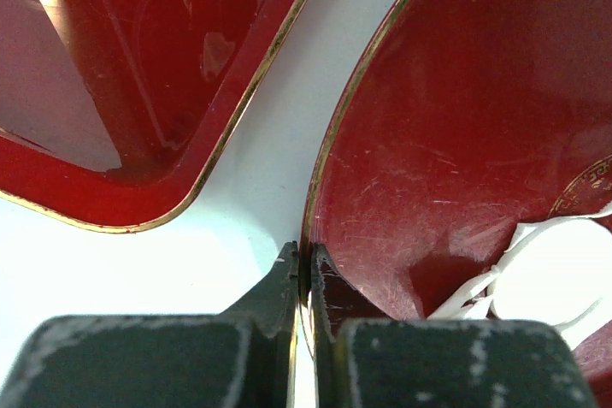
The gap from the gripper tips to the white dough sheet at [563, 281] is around 13.1 cm.
